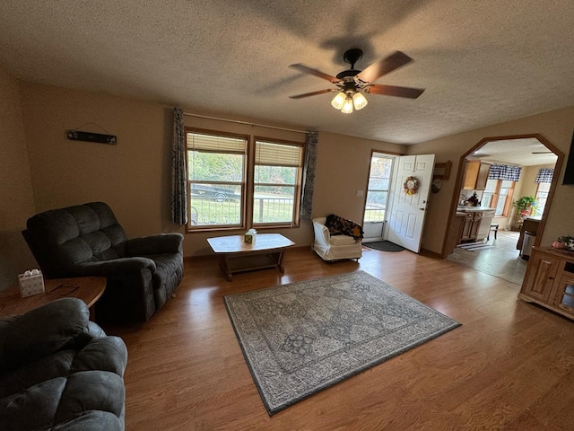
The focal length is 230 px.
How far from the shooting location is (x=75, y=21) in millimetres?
1609

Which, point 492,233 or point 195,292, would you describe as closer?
point 195,292

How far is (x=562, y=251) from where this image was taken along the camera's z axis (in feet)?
8.50

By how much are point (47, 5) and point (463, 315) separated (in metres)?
4.39

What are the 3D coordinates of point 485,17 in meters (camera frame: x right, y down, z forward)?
(1.36, -1.36, 1.55)

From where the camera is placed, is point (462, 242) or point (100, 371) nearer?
point (100, 371)

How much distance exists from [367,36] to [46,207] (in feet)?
12.3

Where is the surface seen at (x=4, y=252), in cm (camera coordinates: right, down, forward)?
(-263, 35, 210)

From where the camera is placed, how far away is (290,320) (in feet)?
7.27

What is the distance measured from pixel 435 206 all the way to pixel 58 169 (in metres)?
5.87

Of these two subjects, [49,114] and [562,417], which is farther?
[49,114]

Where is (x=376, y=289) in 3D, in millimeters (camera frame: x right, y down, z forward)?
(1153, 956, 2912)

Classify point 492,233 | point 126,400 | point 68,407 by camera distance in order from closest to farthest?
1. point 68,407
2. point 126,400
3. point 492,233

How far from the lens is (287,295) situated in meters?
2.65

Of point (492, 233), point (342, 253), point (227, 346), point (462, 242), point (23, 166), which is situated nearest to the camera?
point (227, 346)

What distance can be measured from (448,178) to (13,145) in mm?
6087

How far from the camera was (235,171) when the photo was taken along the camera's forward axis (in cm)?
356

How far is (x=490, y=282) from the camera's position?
3.32 m

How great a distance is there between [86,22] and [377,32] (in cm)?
212

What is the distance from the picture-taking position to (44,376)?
89cm

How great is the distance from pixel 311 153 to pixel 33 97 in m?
3.46

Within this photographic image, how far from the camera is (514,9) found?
1486mm

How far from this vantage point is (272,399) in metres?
1.44
